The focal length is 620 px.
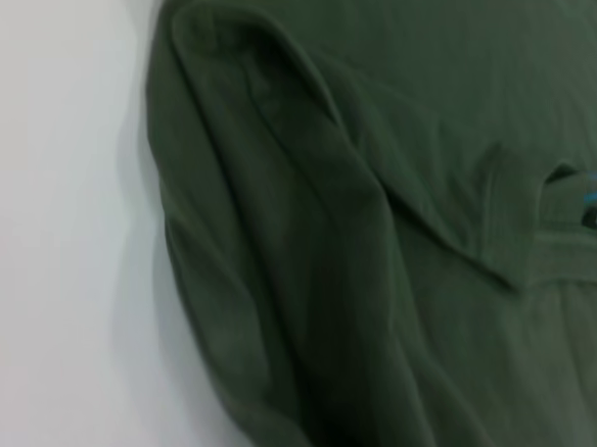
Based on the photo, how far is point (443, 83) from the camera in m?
0.321

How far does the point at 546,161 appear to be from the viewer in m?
0.356

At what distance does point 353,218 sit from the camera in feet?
0.780

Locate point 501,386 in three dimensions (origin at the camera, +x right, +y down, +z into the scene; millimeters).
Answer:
(86, 69, 268)

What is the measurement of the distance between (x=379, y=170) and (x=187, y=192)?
92 mm

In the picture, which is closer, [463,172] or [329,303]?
[329,303]

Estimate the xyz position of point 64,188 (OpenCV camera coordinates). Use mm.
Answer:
(-72, -11, 192)

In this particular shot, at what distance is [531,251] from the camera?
31.5 cm

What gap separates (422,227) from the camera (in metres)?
0.277

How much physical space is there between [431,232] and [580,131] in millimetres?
168

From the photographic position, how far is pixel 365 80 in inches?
11.22

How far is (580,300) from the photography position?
0.328 meters

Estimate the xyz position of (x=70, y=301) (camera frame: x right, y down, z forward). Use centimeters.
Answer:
(-6.7, 2.3, 18.2)

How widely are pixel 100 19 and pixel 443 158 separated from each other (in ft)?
0.547

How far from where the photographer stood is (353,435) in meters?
0.216

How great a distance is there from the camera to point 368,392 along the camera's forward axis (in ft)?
0.699

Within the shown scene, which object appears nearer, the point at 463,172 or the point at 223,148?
the point at 223,148

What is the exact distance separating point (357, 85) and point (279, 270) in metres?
0.105

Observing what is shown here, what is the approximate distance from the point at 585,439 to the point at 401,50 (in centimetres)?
20.2

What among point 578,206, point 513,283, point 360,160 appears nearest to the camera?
point 360,160

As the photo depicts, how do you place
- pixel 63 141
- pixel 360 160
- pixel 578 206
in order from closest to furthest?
pixel 63 141 → pixel 360 160 → pixel 578 206

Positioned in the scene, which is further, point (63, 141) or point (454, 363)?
point (454, 363)

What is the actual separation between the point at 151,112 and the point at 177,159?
1.9 cm
